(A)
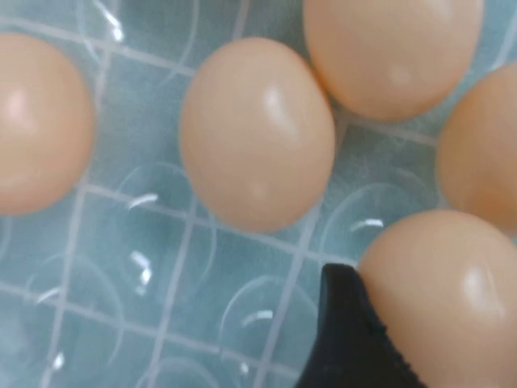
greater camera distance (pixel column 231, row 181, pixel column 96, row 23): pixel column 96, row 23
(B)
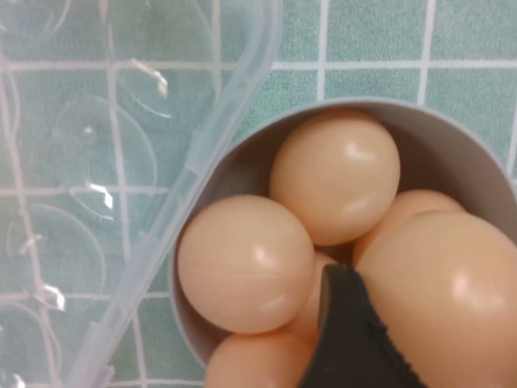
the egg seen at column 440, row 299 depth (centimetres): 10.4
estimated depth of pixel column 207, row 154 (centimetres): 19.3
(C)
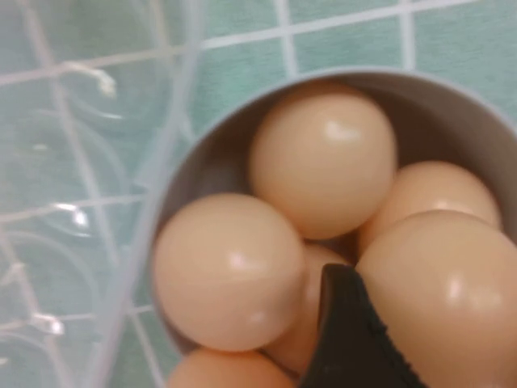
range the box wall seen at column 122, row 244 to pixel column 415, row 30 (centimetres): 12.9
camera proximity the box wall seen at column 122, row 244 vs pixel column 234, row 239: pixel column 234, row 239
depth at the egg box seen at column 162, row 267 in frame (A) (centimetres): 17.6
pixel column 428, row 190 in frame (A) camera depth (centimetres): 15.8
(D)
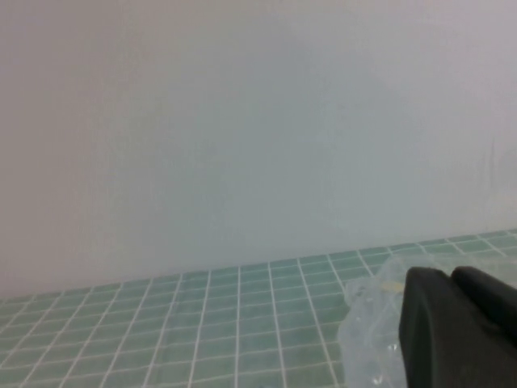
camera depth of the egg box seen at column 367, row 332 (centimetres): 51.5
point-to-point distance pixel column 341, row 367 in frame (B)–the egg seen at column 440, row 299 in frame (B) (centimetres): 4.3
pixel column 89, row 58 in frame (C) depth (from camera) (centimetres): 16.0
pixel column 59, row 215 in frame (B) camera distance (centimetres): 20.0
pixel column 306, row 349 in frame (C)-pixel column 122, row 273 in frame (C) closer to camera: pixel column 306, row 349 in frame (C)
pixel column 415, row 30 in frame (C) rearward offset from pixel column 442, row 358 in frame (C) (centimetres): 5.8
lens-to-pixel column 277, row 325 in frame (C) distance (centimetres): 12.9
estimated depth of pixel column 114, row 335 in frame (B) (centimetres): 22.2
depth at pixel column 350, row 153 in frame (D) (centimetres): 68.0
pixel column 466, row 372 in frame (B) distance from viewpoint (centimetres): 10.2
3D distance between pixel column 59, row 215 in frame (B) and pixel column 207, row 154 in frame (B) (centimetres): 6.5
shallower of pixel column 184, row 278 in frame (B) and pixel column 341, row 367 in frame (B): pixel column 341, row 367 in frame (B)
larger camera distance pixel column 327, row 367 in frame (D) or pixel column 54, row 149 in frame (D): pixel column 54, row 149 in frame (D)
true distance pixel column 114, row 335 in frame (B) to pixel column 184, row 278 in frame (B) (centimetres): 9.2
